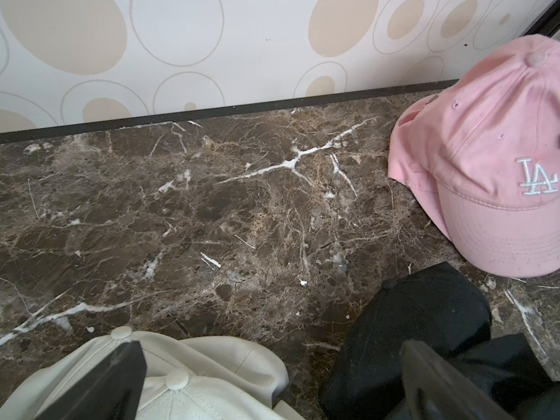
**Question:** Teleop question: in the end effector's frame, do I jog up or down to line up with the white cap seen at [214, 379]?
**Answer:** Down

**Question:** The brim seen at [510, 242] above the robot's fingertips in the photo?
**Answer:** Yes

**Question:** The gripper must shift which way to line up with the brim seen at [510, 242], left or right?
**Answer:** Right

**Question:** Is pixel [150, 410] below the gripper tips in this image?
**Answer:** Yes

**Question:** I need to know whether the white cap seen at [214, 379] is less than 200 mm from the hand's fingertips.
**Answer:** Yes

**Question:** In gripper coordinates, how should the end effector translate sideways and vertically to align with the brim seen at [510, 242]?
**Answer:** Right: 273 mm / down: 87 mm

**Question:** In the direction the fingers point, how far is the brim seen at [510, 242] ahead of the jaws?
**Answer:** 189 mm

